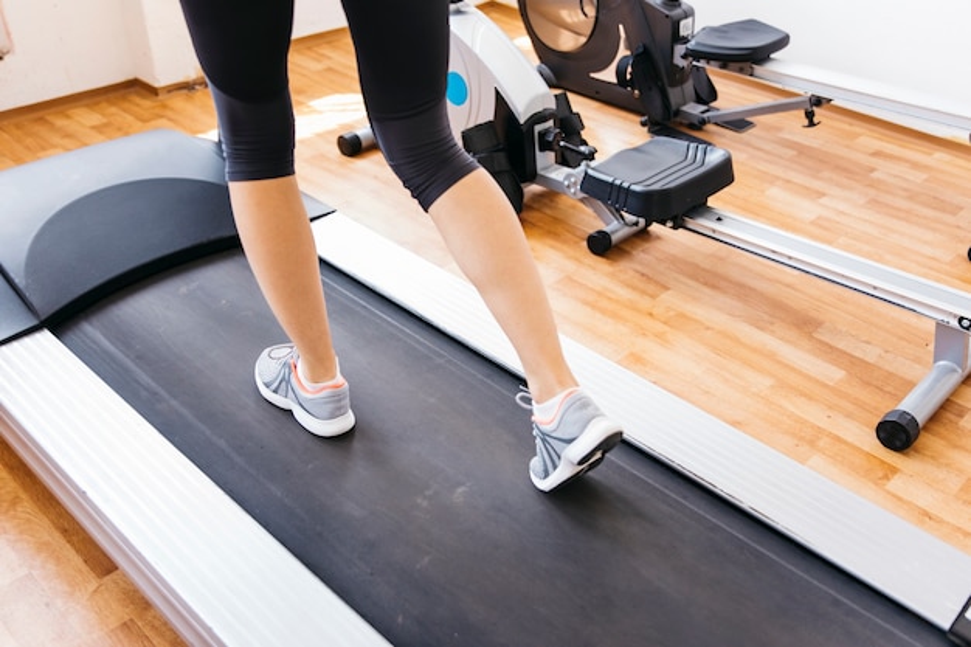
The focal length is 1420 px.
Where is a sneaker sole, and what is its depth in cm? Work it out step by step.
Location: (306, 416)
Edge pixels: (256, 387), (346, 432)
Size in the image = √((346 - 256)² + (432 - 387)²) = 101 px
Actual size ≈ 18.9 cm
Distance from the camera = focal length · actual size / size in the image = 1420 · 18.9 / 101 = 265.7 cm
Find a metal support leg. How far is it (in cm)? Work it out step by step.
Location: (928, 390)
Edge pixels: (889, 447), (965, 332)
Size in the image = √((965 - 889)² + (447 - 332)²) = 138 px
Actual size ≈ 28.6 cm
Distance from the camera = focal length · actual size / size in the image = 1420 · 28.6 / 138 = 294.3 cm
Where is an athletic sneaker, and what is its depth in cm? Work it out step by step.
Location: (570, 441)
Edge pixels: (534, 484), (597, 407)
Size in the image = √((597 - 534)² + (484 - 407)²) = 99 px
Actual size ≈ 16.8 cm
Distance from the camera = focal length · actual size / size in the image = 1420 · 16.8 / 99 = 241.0 cm
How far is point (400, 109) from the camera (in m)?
2.263
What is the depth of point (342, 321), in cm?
303.5
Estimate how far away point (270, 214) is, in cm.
238.3
